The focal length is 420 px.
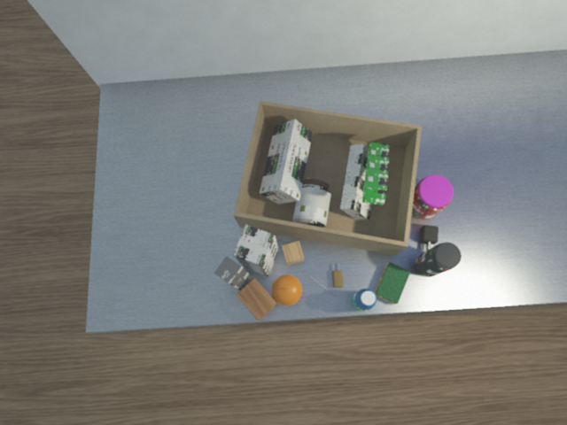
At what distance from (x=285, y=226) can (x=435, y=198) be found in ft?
1.149

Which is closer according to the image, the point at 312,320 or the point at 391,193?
the point at 391,193

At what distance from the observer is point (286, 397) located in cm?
159.1

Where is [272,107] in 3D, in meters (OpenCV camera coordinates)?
(-0.028, -0.261, 1.054)

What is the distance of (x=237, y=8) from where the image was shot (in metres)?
0.967

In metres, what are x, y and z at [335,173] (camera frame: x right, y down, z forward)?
(0.137, -0.102, 1.117)

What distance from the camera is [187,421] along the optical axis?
158.1 cm

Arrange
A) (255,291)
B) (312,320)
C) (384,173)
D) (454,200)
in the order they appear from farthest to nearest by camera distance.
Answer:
(312,320)
(454,200)
(255,291)
(384,173)

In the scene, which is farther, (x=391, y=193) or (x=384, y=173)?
(x=391, y=193)

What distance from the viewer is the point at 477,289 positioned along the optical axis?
1029mm

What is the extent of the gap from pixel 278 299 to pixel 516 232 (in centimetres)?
62.1

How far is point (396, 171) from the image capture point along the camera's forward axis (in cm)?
111.3

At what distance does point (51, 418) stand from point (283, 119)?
143.6 cm

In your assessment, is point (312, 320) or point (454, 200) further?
point (312, 320)

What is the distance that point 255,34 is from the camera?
1054 millimetres

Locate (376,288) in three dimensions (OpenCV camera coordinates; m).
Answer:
(0.228, 0.185, 1.034)

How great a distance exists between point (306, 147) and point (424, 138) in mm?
332

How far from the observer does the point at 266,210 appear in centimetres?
109.8

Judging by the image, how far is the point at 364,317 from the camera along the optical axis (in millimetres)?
1657

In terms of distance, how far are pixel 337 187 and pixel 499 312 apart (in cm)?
98.9

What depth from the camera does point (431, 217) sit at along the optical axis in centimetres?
106.1

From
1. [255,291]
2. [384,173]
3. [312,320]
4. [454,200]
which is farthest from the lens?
[312,320]

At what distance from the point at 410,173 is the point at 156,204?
651mm
